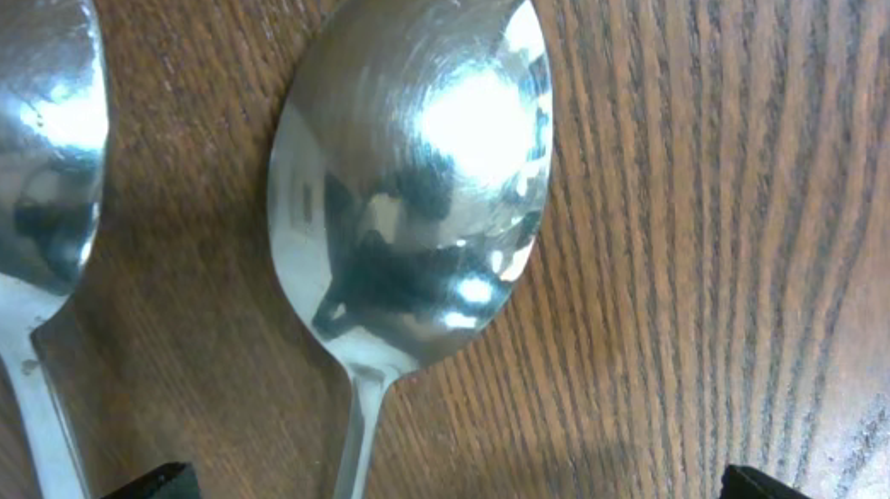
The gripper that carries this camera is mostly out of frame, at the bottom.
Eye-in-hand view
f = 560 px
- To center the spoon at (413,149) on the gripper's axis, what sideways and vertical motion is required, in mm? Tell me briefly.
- You'd move 6 mm to the left and 56 mm up.
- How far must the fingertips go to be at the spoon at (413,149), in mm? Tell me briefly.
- The spoon at (413,149) lies roughly 57 mm from the fingertips.
